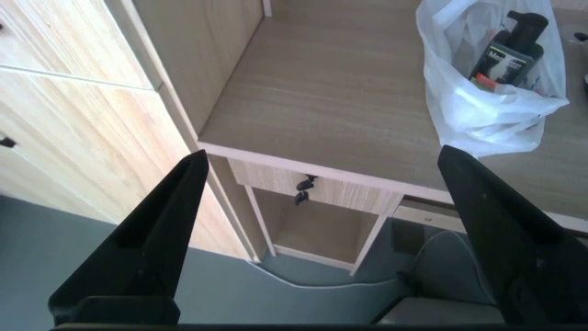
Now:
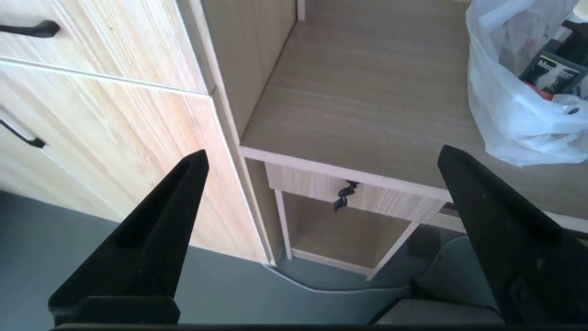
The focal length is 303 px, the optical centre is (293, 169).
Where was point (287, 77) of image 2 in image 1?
[250, 73]
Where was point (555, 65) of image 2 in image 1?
[504, 56]
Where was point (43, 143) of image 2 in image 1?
[13, 143]
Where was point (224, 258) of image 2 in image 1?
[209, 256]
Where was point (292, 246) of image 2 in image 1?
[274, 243]
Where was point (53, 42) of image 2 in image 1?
[0, 41]
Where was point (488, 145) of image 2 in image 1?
[441, 138]
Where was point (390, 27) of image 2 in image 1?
[355, 22]
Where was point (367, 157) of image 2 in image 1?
[324, 151]
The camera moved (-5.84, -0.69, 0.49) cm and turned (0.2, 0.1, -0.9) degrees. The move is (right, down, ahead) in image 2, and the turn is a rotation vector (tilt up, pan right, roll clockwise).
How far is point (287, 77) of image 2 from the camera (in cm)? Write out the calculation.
Same point in image 1: (250, 73)
Lens distortion: small
With the camera's turn undone = (250, 73) rotated by (-0.2, -0.1, 0.9) degrees = (251, 73)
Parallax in x = 251 - 287 = -36 px
Pixels from centre = 251 - 293 = -42 px
Depth = (focal length × move right - pixels from centre × move ahead) / parallax = (303 × (-5.84) - (-42) × 0.49) / (-36) = (-1769.52 - (-20.58)) / (-36) = -1748.94 / (-36) = 48.6 cm
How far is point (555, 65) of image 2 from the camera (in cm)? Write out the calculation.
Same point in image 1: (504, 56)
Lens distortion: small
With the camera's turn undone = (504, 56) rotated by (-0.2, -0.1, 0.9) degrees = (505, 61)
Parallax in x = 505 - 555 = -50 px
Pixels from centre = 505 - 293 = 212 px
Depth = (focal length × move right - pixels from centre × move ahead) / parallax = (303 × (-5.84) - 212 × 0.49) / (-50) = (-1769.52 - 103.88) / (-50) = -1873.4 / (-50) = 37.5 cm
